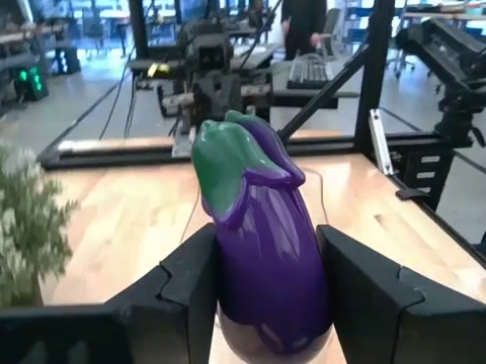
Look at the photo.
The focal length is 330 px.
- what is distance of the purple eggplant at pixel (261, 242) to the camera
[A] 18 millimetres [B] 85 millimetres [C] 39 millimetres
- B
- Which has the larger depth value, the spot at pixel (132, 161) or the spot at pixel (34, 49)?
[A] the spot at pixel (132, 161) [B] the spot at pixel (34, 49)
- B
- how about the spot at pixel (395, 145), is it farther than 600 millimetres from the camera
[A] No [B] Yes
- B
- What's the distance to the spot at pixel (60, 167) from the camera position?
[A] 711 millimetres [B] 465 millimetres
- A
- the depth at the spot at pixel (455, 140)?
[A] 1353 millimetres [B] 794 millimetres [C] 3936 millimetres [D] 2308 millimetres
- B
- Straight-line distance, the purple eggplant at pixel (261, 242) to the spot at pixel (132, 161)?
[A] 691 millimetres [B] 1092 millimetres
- A
